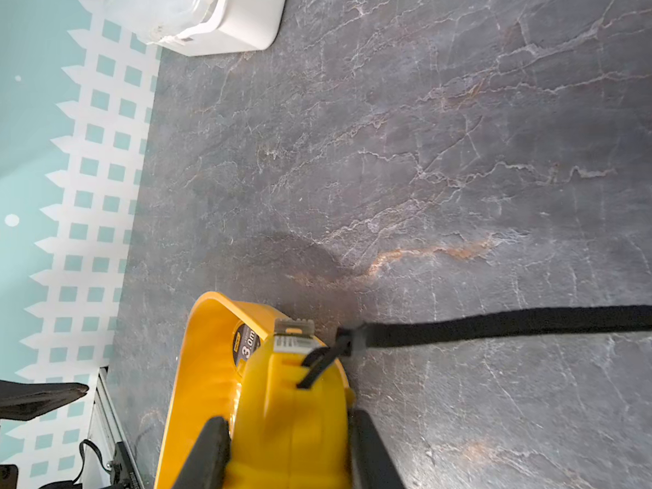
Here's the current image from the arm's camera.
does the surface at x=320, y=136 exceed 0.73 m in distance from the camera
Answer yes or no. no
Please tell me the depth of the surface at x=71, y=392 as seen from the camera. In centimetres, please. around 23.6 cm
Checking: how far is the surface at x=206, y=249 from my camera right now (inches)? around 17.8 in
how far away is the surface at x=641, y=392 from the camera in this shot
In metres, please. around 0.168 m
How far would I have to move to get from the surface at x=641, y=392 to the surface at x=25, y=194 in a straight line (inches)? around 31.6 in
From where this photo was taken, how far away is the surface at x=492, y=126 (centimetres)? around 21.9 cm
